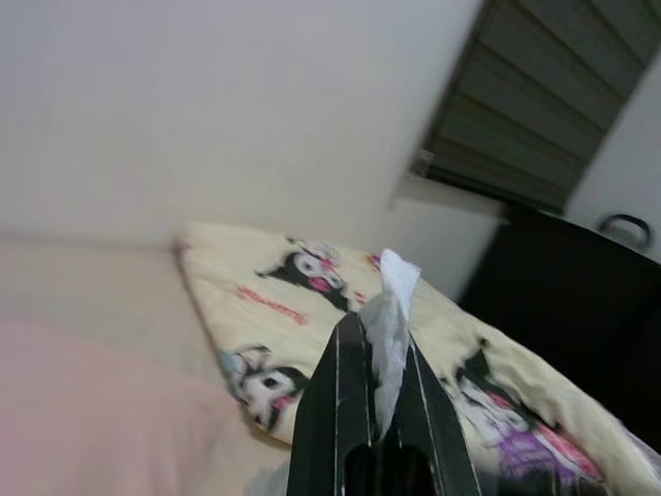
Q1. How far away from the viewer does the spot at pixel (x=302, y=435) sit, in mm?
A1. 70 mm.

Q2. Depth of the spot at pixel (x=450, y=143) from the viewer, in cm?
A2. 114.4 cm.

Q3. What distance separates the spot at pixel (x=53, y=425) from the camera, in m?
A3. 0.327 m.

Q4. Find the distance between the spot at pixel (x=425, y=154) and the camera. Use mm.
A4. 1104 mm.

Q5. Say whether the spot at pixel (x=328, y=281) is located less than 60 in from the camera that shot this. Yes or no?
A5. Yes.

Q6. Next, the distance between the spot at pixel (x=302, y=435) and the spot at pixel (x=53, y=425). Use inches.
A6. 13.8 in.

